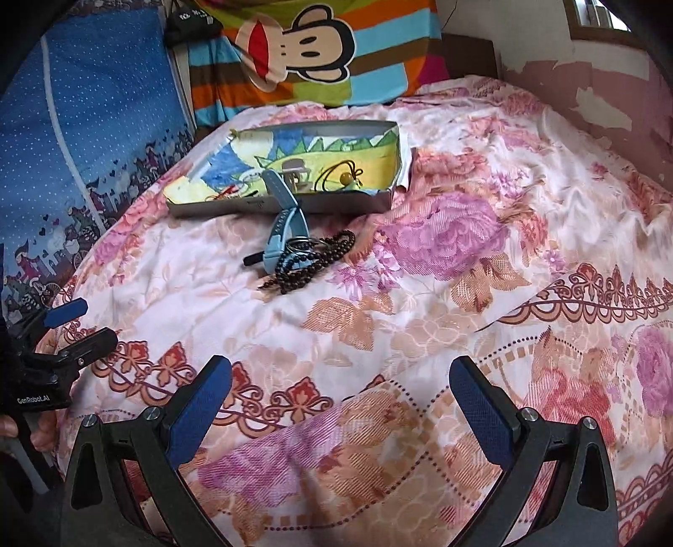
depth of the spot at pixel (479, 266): 189 mm
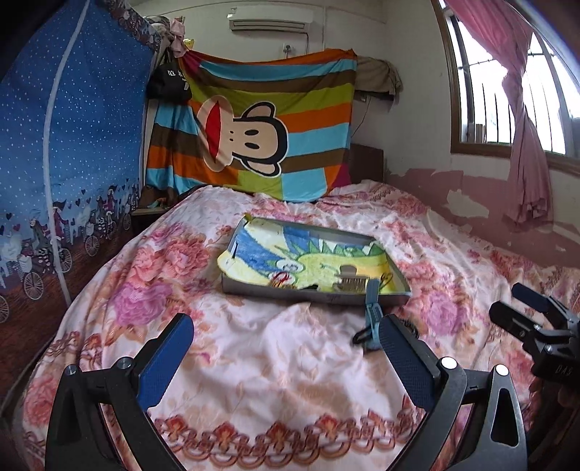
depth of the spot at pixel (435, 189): 1284 mm
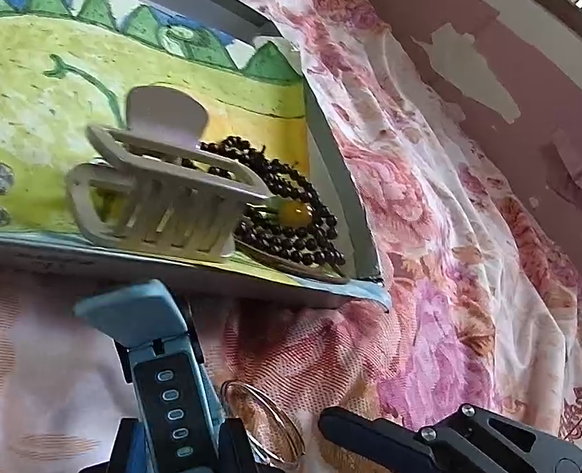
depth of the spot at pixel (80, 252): 107 mm
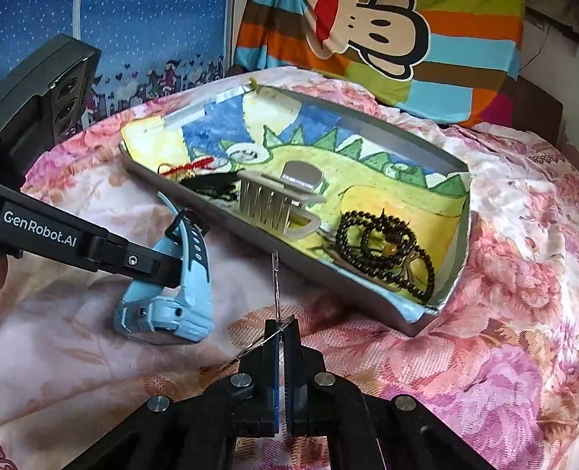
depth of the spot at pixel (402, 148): 310 mm
